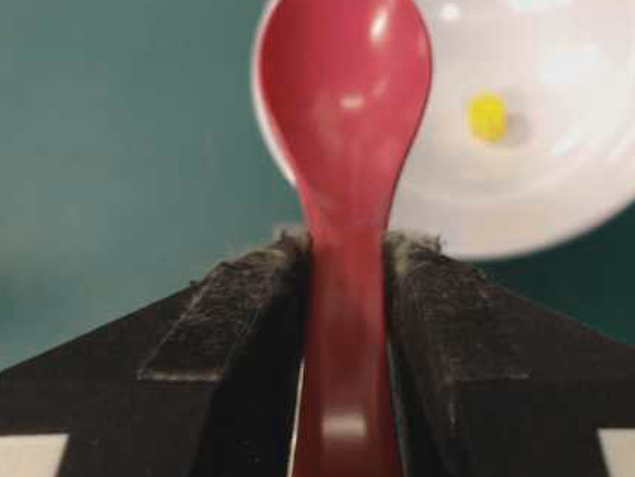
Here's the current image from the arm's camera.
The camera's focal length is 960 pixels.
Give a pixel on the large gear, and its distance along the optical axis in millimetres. I can't answer that: there isn't a large gear in the photo.
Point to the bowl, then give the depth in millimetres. 588,56, 356 millimeters
